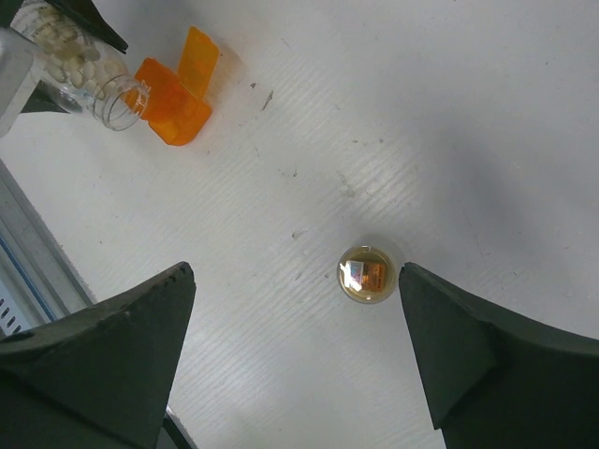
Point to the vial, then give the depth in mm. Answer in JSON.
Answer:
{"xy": [89, 58], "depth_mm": 224}

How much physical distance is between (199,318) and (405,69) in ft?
0.78

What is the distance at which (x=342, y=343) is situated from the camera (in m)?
0.26

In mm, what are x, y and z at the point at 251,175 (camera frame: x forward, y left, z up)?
(269, 37, 38)

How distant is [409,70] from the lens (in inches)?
9.03

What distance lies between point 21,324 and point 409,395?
371mm

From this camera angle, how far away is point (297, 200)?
0.26 metres

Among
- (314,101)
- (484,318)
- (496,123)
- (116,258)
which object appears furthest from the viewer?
(116,258)

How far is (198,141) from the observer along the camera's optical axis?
0.28 meters

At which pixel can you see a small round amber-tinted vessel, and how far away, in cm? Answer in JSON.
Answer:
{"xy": [367, 274], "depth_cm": 23.3}

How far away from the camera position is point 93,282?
1.066ft

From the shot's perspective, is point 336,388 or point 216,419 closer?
point 336,388

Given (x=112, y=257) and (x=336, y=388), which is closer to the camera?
(x=336, y=388)

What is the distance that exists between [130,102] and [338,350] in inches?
8.62

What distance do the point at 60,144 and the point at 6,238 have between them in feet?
0.40

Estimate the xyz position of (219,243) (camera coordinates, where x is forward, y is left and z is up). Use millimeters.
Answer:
(282, 63, -13)

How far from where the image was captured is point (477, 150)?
221mm

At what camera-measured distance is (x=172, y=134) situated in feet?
0.86

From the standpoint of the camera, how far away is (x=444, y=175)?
22.8 cm
